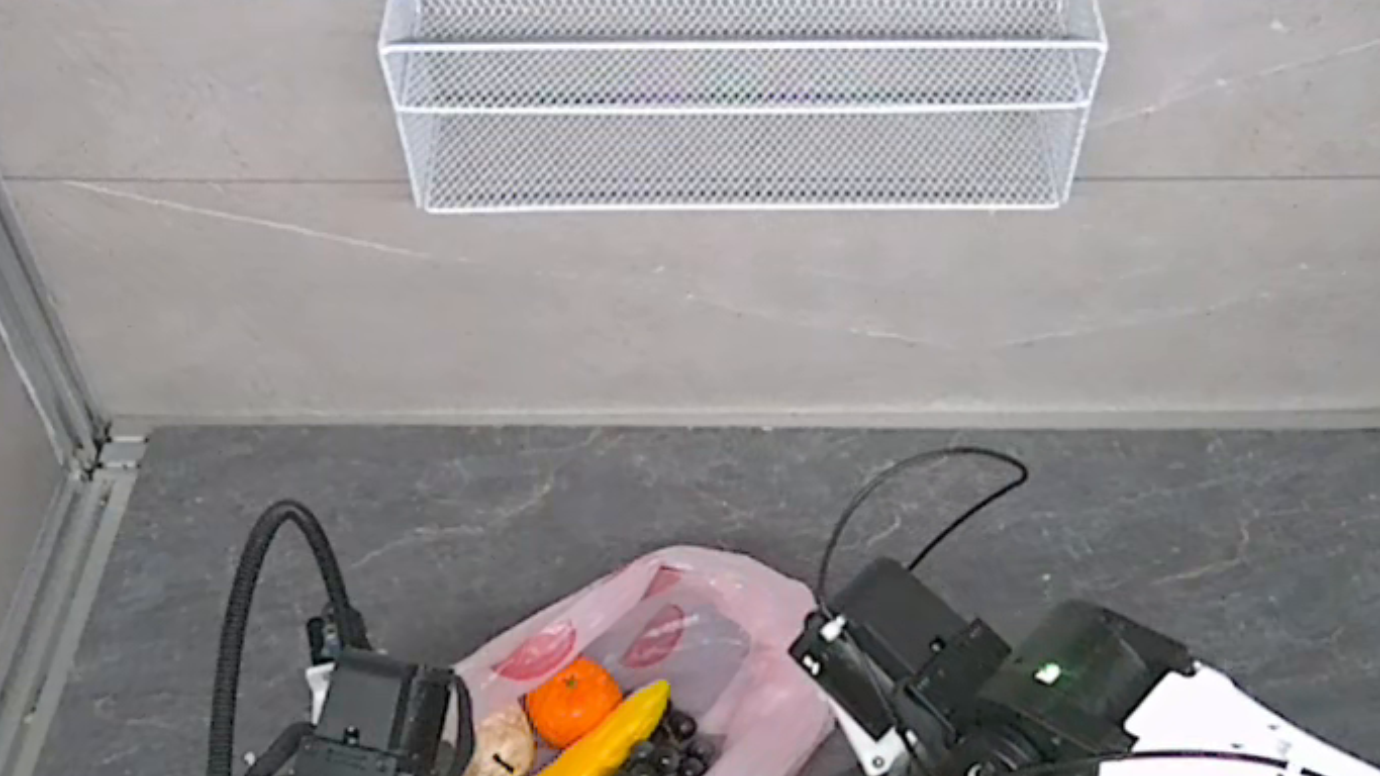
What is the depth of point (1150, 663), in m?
0.569
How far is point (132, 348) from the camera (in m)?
1.209
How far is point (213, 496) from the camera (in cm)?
119.0
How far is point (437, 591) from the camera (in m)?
1.127
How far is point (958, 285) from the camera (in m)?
1.173
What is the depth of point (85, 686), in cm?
107.0
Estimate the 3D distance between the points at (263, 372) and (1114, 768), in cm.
90.0
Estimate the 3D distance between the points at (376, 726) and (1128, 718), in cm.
35.2
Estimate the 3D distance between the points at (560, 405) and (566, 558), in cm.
17.7
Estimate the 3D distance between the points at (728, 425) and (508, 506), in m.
0.199
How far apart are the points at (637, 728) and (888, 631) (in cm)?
39.4
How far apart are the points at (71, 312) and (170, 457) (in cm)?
13.8
